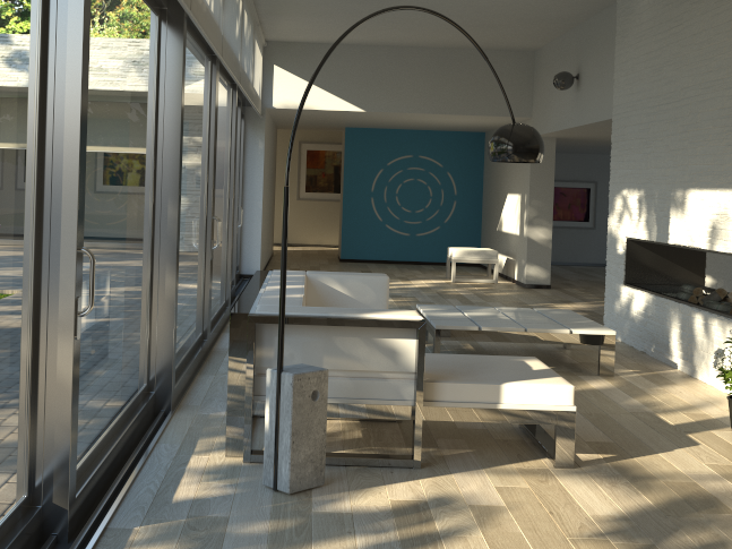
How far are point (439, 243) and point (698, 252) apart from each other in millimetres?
8023

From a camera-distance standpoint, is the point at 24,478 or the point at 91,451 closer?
the point at 24,478

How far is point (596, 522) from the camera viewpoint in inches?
151

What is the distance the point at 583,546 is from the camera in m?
3.58

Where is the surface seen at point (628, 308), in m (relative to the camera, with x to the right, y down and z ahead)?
(2.16, 0.27, 8.43)

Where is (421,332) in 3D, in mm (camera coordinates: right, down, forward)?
(238, 247, 4385)

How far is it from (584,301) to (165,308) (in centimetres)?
743

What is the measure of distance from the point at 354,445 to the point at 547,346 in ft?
12.1

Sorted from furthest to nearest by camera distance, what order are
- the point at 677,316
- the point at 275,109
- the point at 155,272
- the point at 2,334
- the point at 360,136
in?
the point at 360,136, the point at 275,109, the point at 677,316, the point at 155,272, the point at 2,334

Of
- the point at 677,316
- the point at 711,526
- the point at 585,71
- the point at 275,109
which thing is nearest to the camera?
the point at 711,526

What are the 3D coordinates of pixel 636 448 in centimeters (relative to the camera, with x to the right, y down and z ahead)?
(130, 84, 498)

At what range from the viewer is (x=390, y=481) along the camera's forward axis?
4230mm

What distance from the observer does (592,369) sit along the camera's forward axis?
23.5ft

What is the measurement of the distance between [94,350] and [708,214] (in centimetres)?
451

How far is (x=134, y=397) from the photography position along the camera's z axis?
4853 millimetres

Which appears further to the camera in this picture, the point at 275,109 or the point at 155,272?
the point at 275,109

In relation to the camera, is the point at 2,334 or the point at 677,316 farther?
the point at 677,316

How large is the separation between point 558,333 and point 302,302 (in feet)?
8.56

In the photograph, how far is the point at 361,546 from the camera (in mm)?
3465

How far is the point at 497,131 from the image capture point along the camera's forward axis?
504cm

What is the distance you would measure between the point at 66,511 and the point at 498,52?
10.5m

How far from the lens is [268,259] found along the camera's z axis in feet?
50.9

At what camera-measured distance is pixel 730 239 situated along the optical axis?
645cm
